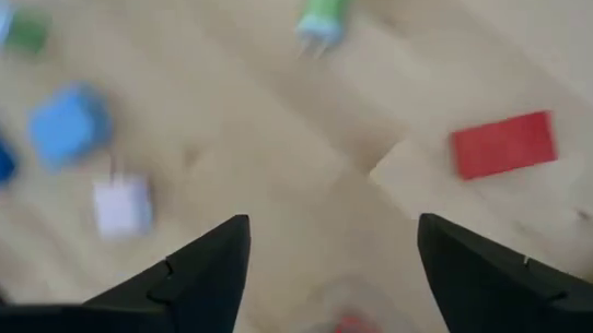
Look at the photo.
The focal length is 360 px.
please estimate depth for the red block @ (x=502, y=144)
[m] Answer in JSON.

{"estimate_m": 0.241}

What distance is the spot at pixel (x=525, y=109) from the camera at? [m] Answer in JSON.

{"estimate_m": 0.250}

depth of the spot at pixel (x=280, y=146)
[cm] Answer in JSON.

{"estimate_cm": 28.9}

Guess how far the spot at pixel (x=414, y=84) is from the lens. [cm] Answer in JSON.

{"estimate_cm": 26.5}

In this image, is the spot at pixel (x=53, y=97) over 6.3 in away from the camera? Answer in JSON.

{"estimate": true}

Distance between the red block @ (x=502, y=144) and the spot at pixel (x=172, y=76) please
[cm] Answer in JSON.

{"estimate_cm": 26.4}

